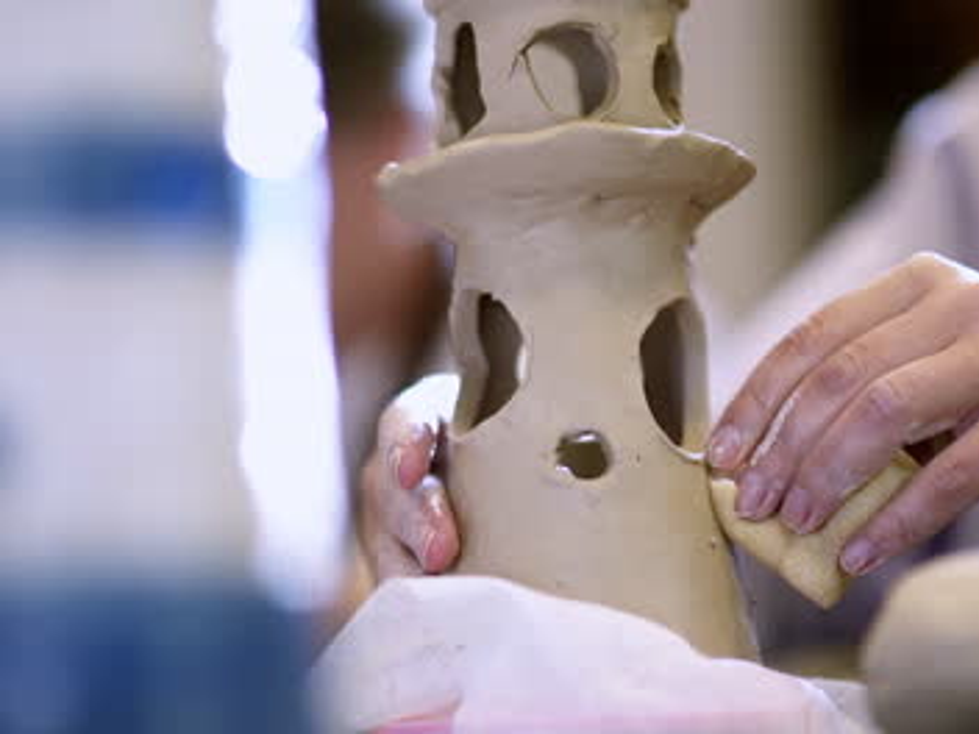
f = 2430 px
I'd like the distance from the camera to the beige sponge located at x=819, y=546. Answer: The depth is 93.0 centimetres.
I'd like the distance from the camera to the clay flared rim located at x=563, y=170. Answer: The depth is 90.4 centimetres.
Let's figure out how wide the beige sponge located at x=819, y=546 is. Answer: About 6.2 centimetres, judging by the image.
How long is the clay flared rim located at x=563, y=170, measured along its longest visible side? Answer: Looks like 13.8 centimetres.
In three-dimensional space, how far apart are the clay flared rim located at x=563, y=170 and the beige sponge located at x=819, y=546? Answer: Estimated: 17.4 centimetres.
